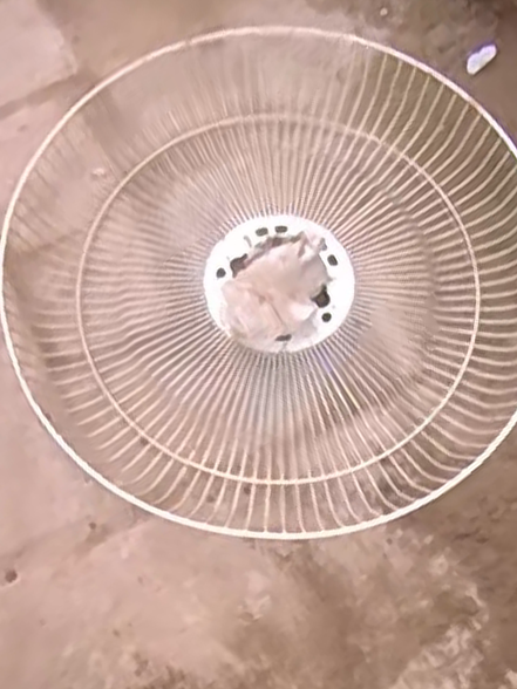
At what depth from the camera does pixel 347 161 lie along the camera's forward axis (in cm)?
62.7

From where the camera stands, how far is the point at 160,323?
0.592 metres

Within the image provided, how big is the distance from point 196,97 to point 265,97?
5.0 centimetres

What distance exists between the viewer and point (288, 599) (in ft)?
1.799

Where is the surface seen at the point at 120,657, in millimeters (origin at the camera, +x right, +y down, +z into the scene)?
(-85, 194, 535)

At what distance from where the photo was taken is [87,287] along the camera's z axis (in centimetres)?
60.2

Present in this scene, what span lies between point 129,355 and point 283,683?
0.233 meters

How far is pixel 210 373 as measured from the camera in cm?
57.7

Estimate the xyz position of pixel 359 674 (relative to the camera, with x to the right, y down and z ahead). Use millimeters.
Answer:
(62, 204, 529)

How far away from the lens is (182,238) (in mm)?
611

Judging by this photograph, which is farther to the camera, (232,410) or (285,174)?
(285,174)

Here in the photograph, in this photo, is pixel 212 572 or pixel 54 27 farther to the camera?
pixel 54 27

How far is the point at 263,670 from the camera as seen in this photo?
533 millimetres

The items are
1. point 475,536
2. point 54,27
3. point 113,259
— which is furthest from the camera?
point 54,27

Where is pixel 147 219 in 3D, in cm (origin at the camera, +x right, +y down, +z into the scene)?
(-7.8, -8.8, 61.9)

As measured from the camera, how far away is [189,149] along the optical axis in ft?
2.071

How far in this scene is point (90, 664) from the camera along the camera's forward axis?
0.533m

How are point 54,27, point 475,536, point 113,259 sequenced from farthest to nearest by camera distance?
point 54,27 → point 113,259 → point 475,536

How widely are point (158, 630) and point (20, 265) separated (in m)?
0.263

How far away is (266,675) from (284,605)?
43 millimetres

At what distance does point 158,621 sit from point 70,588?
6.0 centimetres

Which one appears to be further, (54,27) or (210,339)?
(54,27)

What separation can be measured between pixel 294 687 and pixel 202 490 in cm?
13.4
